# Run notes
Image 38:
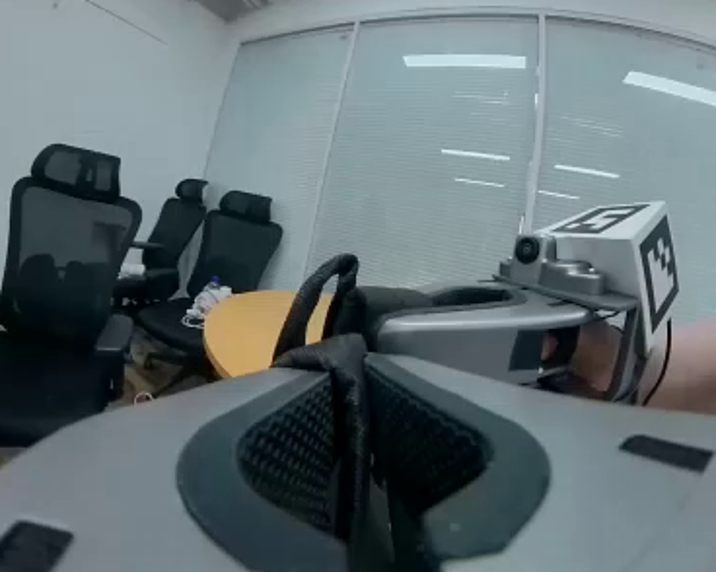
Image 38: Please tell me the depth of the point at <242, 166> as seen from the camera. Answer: 184.0 cm.
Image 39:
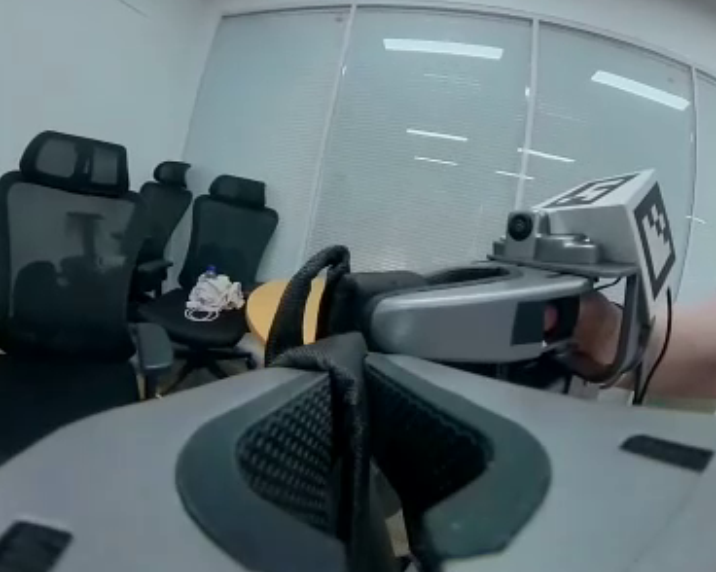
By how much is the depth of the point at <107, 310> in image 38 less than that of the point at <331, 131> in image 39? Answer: 66.0 cm.
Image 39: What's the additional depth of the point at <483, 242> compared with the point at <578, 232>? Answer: 128.2 cm.
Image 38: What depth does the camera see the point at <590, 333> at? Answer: 14.2 cm.
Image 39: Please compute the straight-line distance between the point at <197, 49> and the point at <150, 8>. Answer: 47.8 cm.
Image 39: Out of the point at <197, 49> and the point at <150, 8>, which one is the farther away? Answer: The point at <197, 49>.
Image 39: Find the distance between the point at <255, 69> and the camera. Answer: 154.3 cm.
